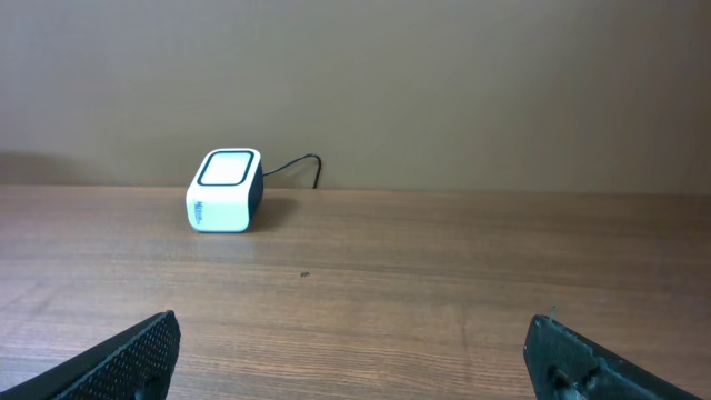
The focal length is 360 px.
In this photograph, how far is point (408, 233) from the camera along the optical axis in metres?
0.50

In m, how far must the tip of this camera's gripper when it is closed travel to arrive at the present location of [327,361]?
0.24

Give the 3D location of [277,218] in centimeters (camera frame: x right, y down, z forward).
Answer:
(-11.3, 2.9, 54.6)

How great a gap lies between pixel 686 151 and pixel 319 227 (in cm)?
58.0

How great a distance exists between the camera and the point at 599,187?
23.46 inches

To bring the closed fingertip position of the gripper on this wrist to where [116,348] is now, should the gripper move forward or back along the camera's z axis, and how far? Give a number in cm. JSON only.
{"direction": "back", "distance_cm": 2.4}

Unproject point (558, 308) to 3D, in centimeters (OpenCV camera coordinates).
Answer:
(20.7, 11.0, 35.9)

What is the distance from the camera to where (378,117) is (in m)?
0.58

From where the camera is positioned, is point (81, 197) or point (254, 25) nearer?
point (254, 25)

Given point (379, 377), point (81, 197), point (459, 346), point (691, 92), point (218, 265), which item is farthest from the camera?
point (81, 197)

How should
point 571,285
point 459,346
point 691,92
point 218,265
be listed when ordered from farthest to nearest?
point 691,92 → point 218,265 → point 571,285 → point 459,346

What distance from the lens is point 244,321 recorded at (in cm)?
35.4

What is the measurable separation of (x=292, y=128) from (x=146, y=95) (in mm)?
256

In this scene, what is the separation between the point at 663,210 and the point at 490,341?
1.374 ft

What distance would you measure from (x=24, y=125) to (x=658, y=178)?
1.11 metres

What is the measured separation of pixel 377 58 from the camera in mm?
543

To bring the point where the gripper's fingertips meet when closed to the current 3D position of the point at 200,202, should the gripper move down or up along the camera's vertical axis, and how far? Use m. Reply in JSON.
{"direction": "up", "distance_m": 0.029}

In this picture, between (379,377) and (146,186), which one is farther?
(146,186)

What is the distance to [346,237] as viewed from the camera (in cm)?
49.4

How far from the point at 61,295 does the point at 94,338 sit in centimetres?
10.2

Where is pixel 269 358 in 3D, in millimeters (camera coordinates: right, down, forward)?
(-72, 139, 313)

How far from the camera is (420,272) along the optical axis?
0.42 m

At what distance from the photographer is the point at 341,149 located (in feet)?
2.01

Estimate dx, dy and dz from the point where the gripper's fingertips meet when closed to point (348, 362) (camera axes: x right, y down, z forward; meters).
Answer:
(-0.003, 0.105, 0.213)

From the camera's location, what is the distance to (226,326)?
348 millimetres

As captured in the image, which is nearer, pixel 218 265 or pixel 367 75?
pixel 218 265

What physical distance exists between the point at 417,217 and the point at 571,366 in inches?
18.32
